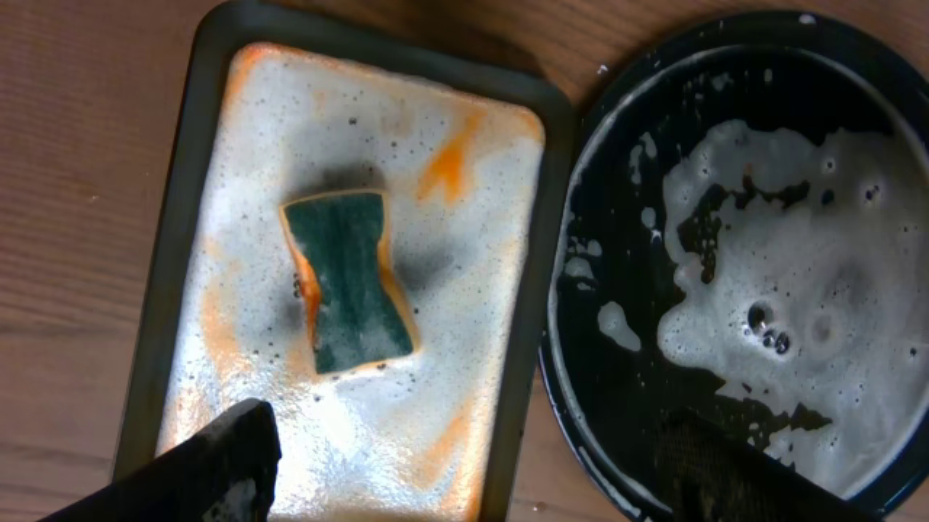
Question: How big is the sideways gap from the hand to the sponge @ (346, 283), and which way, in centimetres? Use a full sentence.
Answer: For the fingers to line up with the sponge @ (346, 283), the hand should shift 5.9 centimetres to the left.

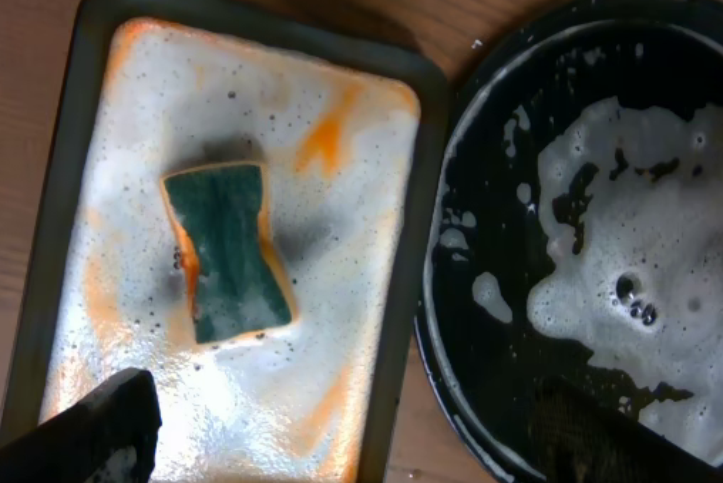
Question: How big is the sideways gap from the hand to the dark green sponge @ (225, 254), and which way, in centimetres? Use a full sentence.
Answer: For the fingers to line up with the dark green sponge @ (225, 254), the hand should shift 5.9 centimetres to the left.

